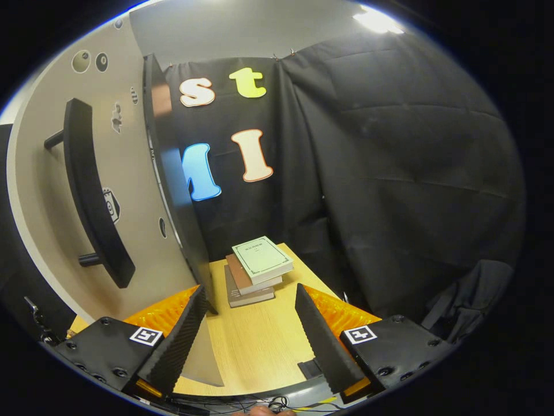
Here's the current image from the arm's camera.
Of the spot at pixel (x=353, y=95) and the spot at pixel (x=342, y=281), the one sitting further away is the spot at pixel (x=342, y=281).
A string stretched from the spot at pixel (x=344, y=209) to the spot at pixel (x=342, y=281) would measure 44 centimeters.
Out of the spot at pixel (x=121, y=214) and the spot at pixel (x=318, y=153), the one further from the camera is the spot at pixel (x=318, y=153).
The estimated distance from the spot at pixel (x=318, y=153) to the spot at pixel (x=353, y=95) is 37 centimeters.
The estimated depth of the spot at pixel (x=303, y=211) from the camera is 94 centimeters.
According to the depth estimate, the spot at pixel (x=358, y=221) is 75 centimeters from the camera.
